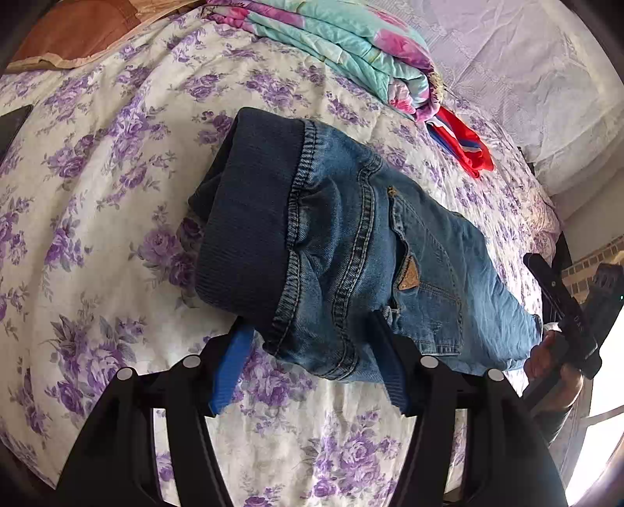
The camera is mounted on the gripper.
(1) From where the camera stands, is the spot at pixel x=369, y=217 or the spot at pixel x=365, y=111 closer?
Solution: The spot at pixel x=369, y=217.
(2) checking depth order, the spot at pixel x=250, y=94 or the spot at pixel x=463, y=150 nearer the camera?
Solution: The spot at pixel x=250, y=94.
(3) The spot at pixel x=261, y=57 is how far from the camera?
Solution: 220 millimetres.
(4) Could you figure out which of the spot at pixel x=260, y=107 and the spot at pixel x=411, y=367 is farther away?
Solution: The spot at pixel x=260, y=107.
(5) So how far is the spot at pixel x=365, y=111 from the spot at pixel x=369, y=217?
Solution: 229 millimetres.
